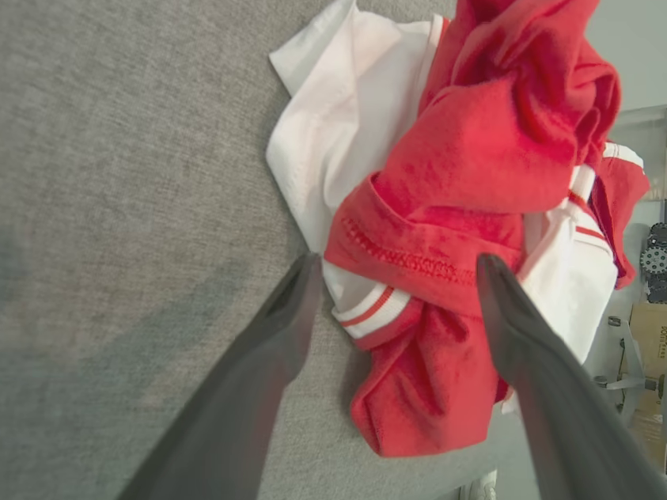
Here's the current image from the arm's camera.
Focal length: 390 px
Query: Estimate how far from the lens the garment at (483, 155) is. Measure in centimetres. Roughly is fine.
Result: 10 centimetres
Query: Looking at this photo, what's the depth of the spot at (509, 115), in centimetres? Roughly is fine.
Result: 10 centimetres
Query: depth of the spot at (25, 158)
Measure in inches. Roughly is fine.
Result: 3 inches
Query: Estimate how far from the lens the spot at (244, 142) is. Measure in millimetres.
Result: 118 millimetres
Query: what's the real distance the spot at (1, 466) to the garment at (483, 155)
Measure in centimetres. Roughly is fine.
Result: 14 centimetres
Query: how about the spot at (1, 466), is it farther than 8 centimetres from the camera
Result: yes
